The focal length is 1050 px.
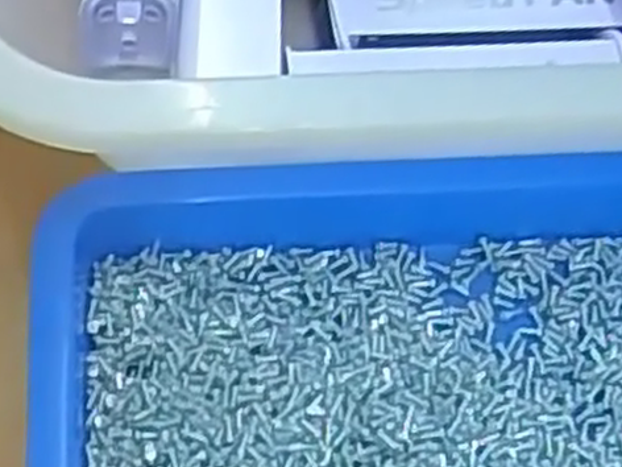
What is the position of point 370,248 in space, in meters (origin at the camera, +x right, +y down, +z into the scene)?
(0.017, 0.004, 0.296)

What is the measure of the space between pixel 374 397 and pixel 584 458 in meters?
0.06

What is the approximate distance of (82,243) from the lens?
275 millimetres

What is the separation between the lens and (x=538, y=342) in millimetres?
290

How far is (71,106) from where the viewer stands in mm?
216

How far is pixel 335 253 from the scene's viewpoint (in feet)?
0.97

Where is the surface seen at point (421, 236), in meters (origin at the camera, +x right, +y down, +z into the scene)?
(0.031, 0.001, 0.297)

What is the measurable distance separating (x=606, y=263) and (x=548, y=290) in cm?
2.0

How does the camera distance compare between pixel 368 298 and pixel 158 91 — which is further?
pixel 368 298

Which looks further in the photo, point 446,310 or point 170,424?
point 446,310

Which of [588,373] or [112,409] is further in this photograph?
[588,373]

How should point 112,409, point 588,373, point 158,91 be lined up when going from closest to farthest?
point 158,91 < point 112,409 < point 588,373

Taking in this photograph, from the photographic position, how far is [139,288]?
279mm

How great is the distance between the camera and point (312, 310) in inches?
11.24

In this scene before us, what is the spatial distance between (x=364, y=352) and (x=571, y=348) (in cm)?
5.8

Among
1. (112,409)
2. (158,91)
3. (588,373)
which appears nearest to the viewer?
(158,91)

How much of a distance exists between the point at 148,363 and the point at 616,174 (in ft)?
0.45

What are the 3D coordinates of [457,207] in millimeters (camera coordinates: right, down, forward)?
(40, -7, 291)

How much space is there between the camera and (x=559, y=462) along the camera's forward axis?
27.3 cm

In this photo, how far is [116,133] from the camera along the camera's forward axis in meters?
0.22

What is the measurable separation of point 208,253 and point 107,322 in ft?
0.12

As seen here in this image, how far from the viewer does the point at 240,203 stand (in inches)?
11.09

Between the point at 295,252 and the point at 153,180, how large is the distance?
0.04m
